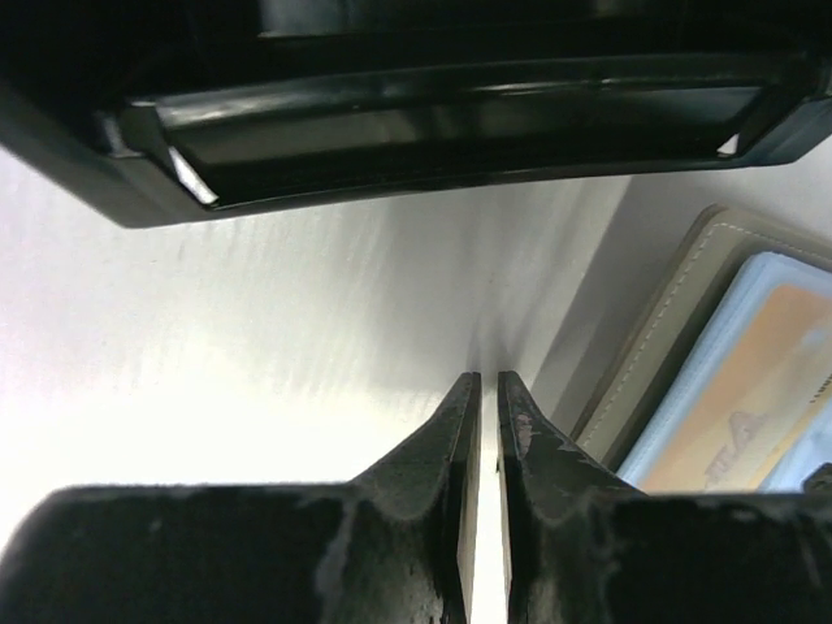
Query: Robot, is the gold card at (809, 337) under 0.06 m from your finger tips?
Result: no
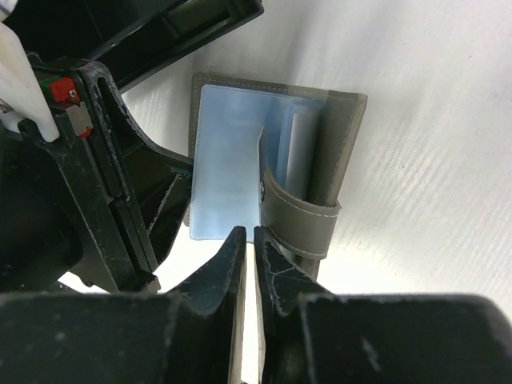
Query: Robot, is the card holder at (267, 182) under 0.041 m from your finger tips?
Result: yes
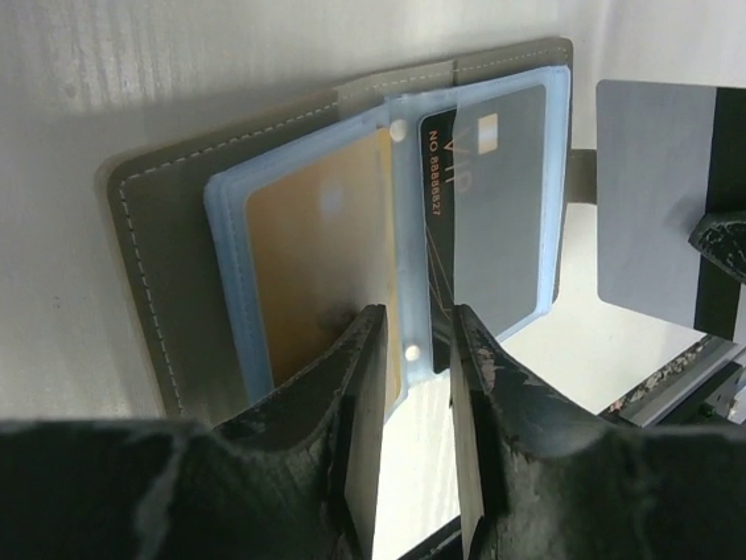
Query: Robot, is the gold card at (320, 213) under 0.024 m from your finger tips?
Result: no
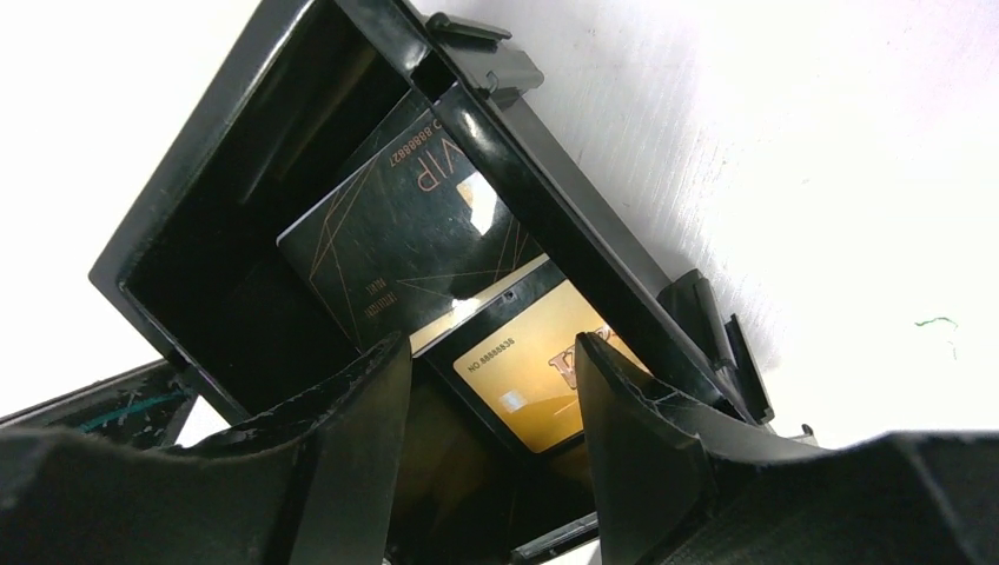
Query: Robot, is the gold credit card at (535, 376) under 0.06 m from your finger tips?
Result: yes
